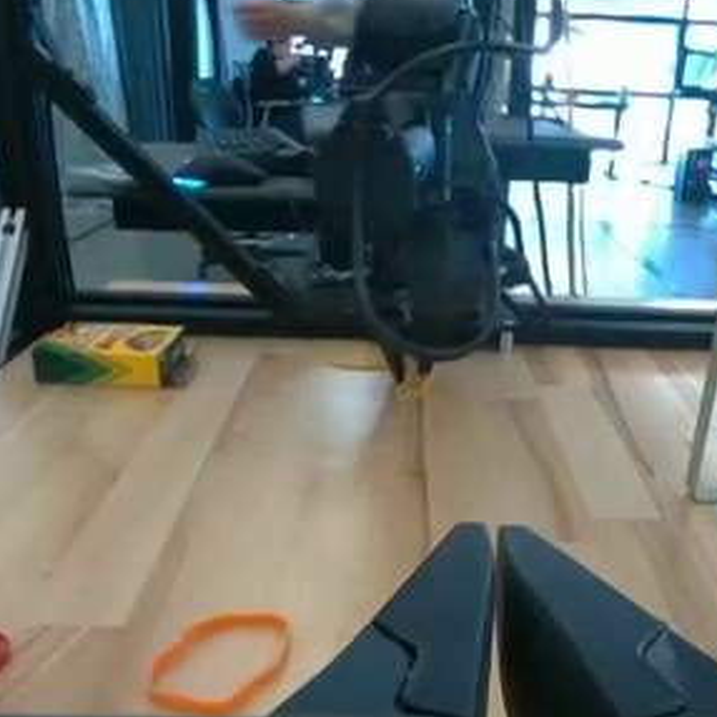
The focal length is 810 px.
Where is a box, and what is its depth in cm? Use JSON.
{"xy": [91, 352], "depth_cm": 61.2}
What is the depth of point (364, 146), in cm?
47.7
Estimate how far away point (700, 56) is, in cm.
360.7
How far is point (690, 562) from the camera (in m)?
0.429
